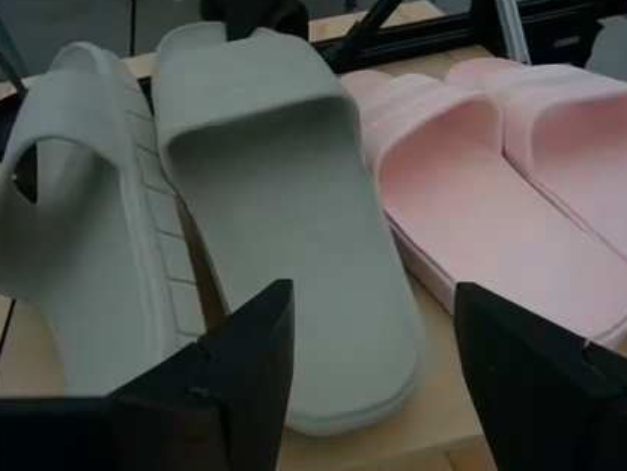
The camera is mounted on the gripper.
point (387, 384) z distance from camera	0.220 m
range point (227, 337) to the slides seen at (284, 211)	0.166 m
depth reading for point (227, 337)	0.079 m
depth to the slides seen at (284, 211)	0.243 m
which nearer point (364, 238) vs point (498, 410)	Point (498, 410)
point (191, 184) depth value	0.236 m
